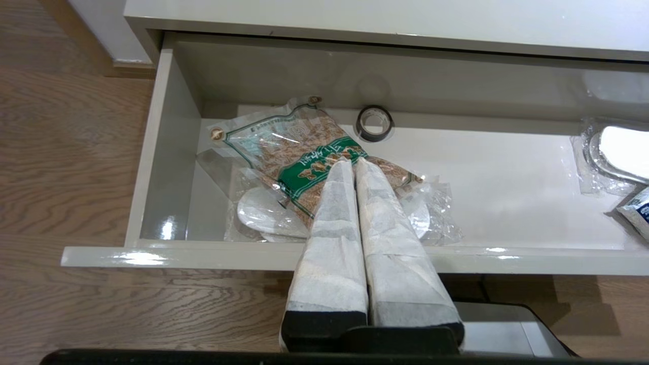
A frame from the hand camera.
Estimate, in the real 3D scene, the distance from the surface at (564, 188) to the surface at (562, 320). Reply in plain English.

The distance of the surface at (564, 188) from the surface at (562, 320) is about 537 mm.

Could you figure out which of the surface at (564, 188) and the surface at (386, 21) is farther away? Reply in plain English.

Of the pair the surface at (564, 188) and the surface at (386, 21), the one farther out is the surface at (564, 188).

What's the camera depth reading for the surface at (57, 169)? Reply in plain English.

The z-distance from the camera to the surface at (57, 169) is 957 mm.

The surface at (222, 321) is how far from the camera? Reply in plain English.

Relative to the camera, the surface at (222, 321) sits at a depth of 856 mm.

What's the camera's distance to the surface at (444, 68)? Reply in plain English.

As far as I can tell, the surface at (444, 68) is 489 mm from the camera.

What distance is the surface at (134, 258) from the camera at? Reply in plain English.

The surface at (134, 258) sits 345 mm from the camera.

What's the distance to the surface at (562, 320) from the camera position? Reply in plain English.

In camera coordinates, the surface at (562, 320) has a depth of 927 mm.

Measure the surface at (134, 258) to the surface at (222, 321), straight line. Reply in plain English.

Taking depth into account, the surface at (134, 258) and the surface at (222, 321) are 582 mm apart.

